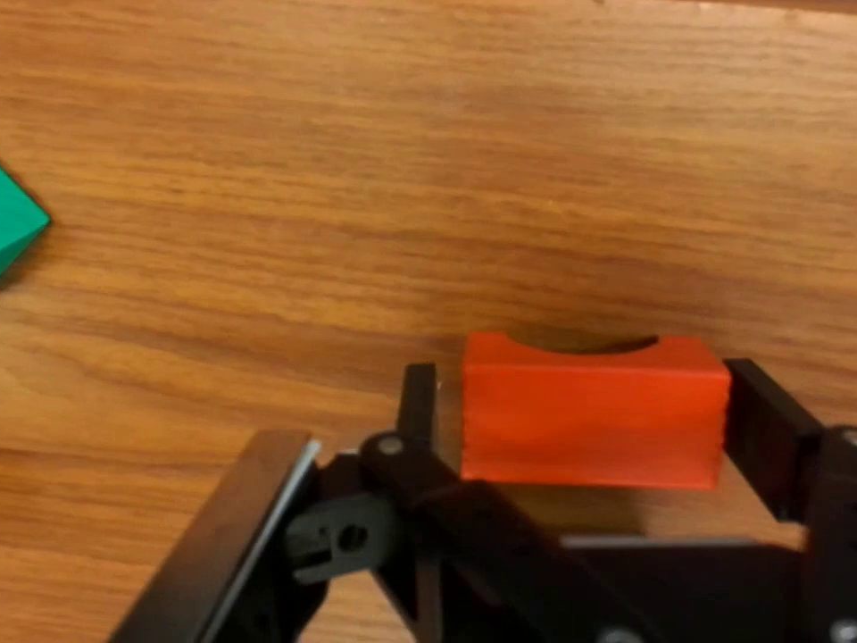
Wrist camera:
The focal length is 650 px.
The length of the orange block is about 6 cm.
The real width of the orange block is roughly 3 cm.
